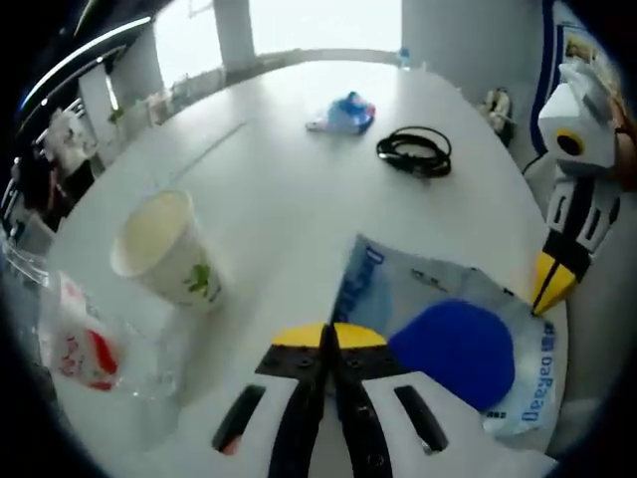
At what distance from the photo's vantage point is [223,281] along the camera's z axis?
0.15 meters

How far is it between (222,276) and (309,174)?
0.15 m

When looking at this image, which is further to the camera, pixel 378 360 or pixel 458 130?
pixel 458 130

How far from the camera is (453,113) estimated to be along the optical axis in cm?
42.6

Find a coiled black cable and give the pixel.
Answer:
[416,152]

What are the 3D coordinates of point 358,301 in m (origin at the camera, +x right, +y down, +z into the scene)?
(0.021, 0.045, 0.134)

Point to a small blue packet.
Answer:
[346,113]

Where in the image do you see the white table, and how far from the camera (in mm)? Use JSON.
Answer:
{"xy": [279, 178], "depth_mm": 239}

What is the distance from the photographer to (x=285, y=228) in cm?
18.9

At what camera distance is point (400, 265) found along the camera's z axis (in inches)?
5.70

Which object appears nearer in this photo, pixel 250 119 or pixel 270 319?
pixel 270 319

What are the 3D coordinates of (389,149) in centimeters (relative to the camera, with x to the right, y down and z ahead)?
(8.5, -11.4, 26.2)

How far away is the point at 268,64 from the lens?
1615 mm

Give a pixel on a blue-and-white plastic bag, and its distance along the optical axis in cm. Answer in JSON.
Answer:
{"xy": [454, 345], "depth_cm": 10.4}

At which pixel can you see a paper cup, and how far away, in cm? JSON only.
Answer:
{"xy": [169, 248], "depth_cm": 8.4}

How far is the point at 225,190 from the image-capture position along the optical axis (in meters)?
0.23

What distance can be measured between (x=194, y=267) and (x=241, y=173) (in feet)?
0.59

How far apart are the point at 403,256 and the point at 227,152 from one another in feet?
1.00

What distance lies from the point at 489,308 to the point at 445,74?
2267mm

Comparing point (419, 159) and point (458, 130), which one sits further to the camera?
point (458, 130)

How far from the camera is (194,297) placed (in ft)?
0.37

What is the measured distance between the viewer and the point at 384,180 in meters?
0.23
